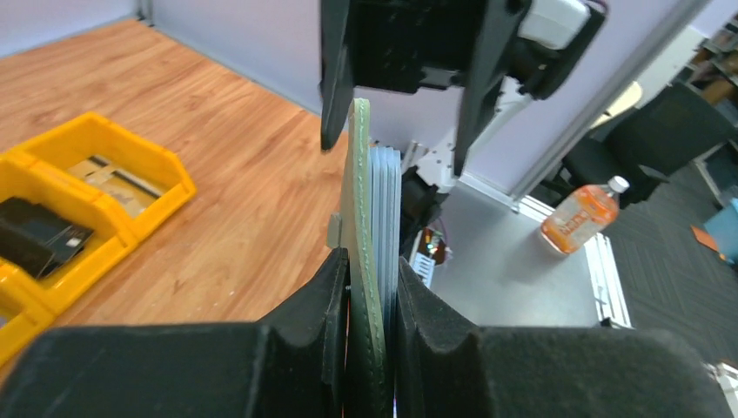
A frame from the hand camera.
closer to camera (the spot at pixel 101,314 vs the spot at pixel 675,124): The spot at pixel 101,314
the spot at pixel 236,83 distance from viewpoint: 33.1 in
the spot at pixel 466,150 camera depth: 6.8 in
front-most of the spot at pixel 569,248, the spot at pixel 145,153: The spot at pixel 145,153
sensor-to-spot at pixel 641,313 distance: 88.0 in
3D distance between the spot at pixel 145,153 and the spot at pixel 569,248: 33.8 in
